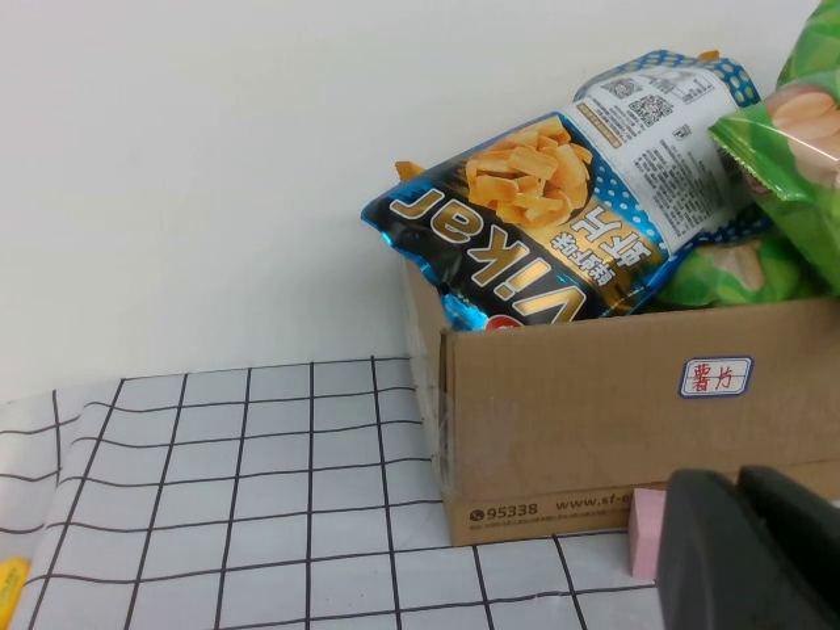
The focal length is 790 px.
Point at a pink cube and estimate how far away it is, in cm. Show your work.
Position in the image: (649, 502)
Edge pixels: (639, 577), (650, 490)
Size in pixels = sqrt((650 - 639)^2 + (577 - 490)^2) = 88 px
True size: about 4.9 cm
Distance from the camera = focal length * true size / size in pixels = 790 * 4.9 / 88 = 44.0 cm
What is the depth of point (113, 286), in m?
0.585
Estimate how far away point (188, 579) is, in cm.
46.1
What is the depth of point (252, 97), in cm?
53.2
